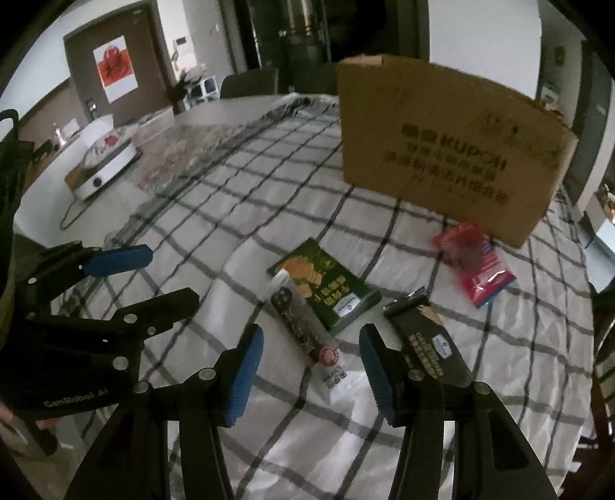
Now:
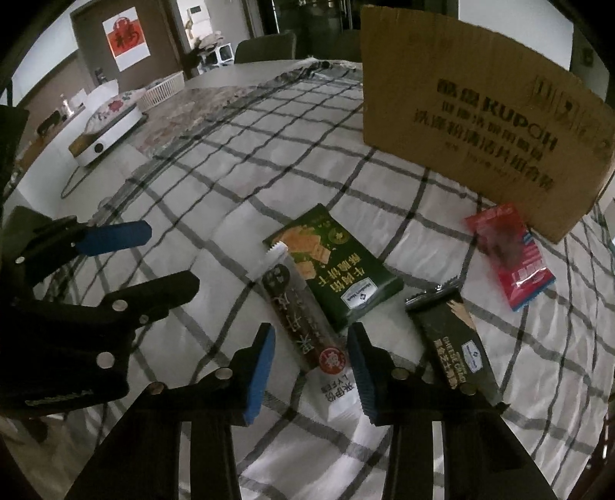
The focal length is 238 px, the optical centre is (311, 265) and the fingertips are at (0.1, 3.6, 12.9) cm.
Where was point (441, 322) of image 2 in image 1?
[413, 322]
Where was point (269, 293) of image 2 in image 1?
[277, 310]
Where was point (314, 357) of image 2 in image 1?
[316, 355]
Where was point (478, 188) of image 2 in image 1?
[443, 210]
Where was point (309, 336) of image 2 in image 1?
[310, 339]
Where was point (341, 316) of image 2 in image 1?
[334, 323]
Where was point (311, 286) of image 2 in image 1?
[309, 302]
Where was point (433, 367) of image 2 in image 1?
[410, 357]
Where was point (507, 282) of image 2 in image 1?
[469, 286]
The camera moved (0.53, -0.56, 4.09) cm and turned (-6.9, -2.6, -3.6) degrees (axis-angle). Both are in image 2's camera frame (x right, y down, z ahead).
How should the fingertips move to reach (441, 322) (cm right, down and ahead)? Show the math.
Match in image 1: (413, 322)
Lens distortion: large, but it has little effect on this depth
Corrected for the turn = (413, 322) rotated by (6.9, 2.6, 3.6) degrees = (421, 300)
Disparity in y = 300 - 322 = -22 px
Pixels from centre = 300 - 265 = 35 px
Depth = (focal length * move down - pixels from centre * move ahead) / disparity = (238 * (-0.56) - 35 * 4.09) / (-22) = (-133.28 - 143.15) / (-22) = -276.43 / (-22) = 12.6 cm
Right of the camera ≈ 7.9 cm
Down from the camera ≈ 3.5 cm
Offset = (right, down, depth) - fingertips = (7.9, 3.5, 12.6) - (0.1, 3.6, 12.9) = (7.8, -0.1, -0.3) cm
Would closing now pinch that exact spot? no
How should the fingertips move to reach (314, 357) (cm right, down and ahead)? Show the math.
Match in image 1: (316, 355)
Lens distortion: small
Corrected for the turn = (316, 355) rotated by (6.9, 2.6, 3.6) degrees = (322, 324)
Disparity in y = 324 - 357 = -33 px
Pixels from centre = 324 - 265 = 59 px
Depth = (focal length * move down - pixels from centre * move ahead) / disparity = (238 * (-0.56) - 59 * 4.09) / (-33) = (-133.28 - 241.31) / (-33) = -374.59 / (-33) = 11.4 cm
Right of the camera ≈ 0.2 cm
Down from the camera ≈ 4.6 cm
Offset = (right, down, depth) - fingertips = (0.2, 4.6, 11.4) - (0.1, 3.6, 12.9) = (0.1, 1.0, -1.5) cm
Would closing now pinch that exact spot? yes
